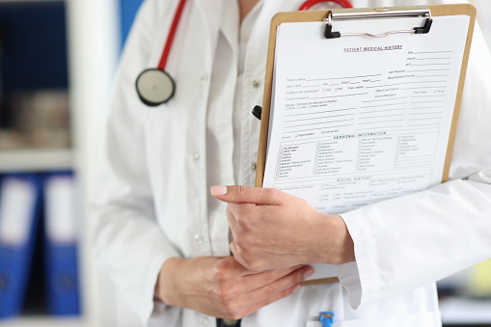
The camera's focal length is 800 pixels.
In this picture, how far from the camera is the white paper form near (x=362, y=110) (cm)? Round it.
About 90 centimetres.

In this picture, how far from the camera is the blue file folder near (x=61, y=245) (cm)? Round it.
About 158 centimetres.

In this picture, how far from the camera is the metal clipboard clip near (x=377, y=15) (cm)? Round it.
About 86 centimetres.

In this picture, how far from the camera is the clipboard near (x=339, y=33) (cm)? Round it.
About 86 centimetres.

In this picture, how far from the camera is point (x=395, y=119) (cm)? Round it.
About 91 centimetres.

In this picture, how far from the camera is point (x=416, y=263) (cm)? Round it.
About 92 centimetres.

